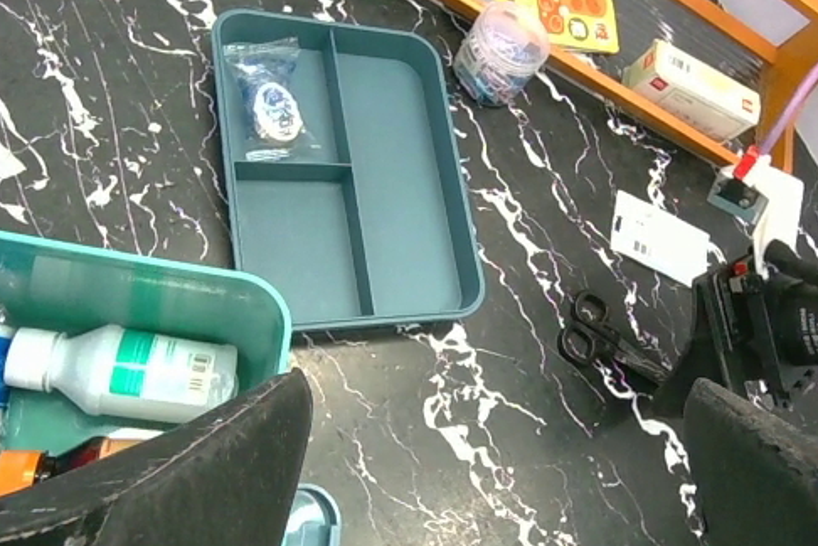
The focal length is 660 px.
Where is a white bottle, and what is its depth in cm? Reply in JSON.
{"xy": [115, 369], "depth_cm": 31.4}
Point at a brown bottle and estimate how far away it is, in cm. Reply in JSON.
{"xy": [17, 469], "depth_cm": 29.2}
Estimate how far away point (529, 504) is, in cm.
44.3
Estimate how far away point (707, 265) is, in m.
0.59
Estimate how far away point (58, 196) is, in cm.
36.5
